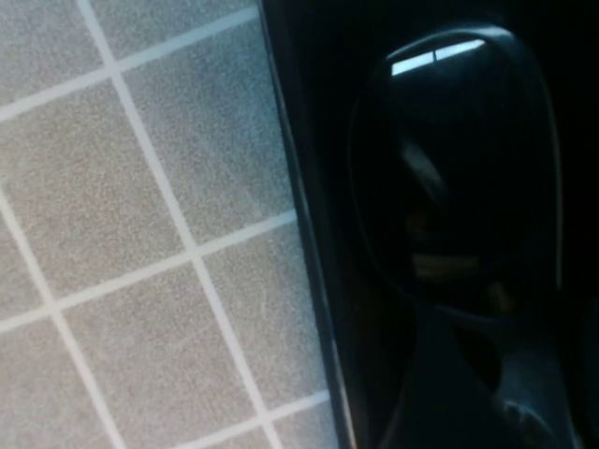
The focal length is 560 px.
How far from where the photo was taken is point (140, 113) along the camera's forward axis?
0.448 ft

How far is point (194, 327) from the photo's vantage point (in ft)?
0.476

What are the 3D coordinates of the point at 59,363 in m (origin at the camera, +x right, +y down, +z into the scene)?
(-0.060, 0.034, 0.147)

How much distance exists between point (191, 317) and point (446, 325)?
7.2cm

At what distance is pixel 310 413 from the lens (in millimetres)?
149

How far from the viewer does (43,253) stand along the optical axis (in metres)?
0.142

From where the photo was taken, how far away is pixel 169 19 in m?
0.133

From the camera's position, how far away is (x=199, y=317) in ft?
0.475

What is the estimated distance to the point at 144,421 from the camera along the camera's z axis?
0.149 metres

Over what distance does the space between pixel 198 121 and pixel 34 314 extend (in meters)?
0.065

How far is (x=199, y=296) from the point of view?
144 millimetres

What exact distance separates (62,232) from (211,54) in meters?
0.057

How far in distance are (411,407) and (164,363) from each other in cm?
10.1

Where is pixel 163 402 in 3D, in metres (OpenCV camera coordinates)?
(-0.034, 0.045, 0.148)
